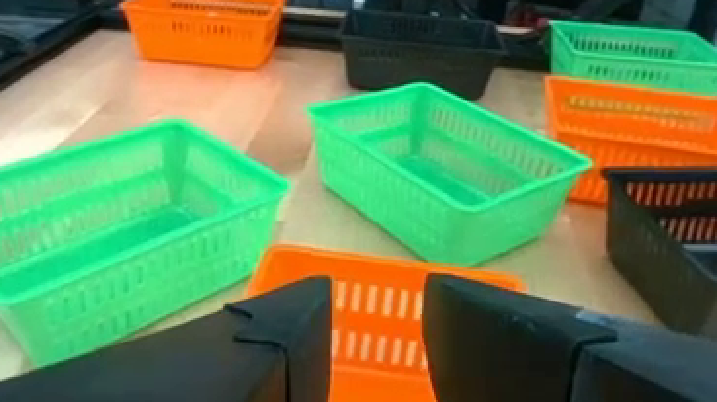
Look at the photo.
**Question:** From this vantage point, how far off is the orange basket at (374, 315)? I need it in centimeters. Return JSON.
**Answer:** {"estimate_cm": 29.9}

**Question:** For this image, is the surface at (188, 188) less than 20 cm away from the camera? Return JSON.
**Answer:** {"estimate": false}

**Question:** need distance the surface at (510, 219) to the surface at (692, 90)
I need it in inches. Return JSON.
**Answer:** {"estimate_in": 14.0}

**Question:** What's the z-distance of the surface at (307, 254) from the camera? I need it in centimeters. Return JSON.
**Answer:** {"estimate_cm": 28.4}

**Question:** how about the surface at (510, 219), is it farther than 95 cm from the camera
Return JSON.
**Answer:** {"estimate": false}

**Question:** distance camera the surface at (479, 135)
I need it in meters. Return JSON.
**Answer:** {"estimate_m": 0.458}

